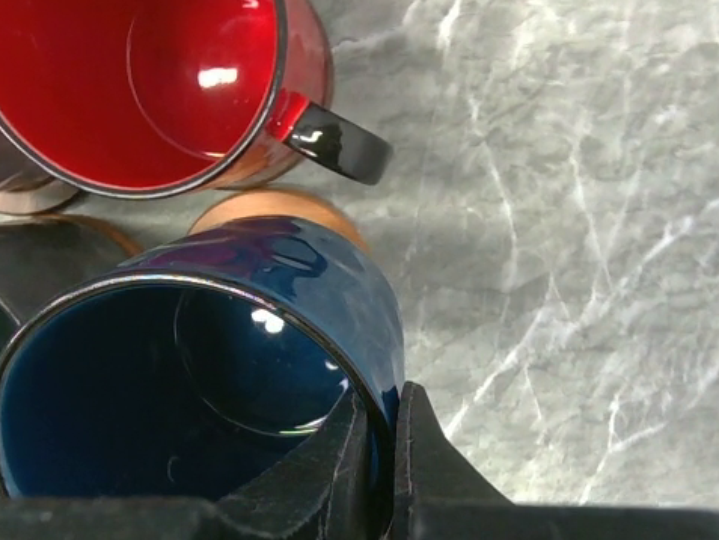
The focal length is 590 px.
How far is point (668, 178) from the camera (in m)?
0.25
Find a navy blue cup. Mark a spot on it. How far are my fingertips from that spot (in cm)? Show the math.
Where the fingertips would meet: pixel (386, 396), depth ≈ 14.9 cm
Navy blue cup: pixel (183, 370), depth ≈ 18.6 cm
Forward = object depth - fingertip depth = 18.6 - 14.9 = 3.7 cm
Right of the fingertips ≈ -6.5 cm
Down from the fingertips ≈ -0.4 cm
Distance = √(forward² + right² + down²) = √(3.7² + (-6.5)² + (-0.4)²) = 7.5 cm
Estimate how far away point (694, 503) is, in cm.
29.6
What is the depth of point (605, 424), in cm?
28.4
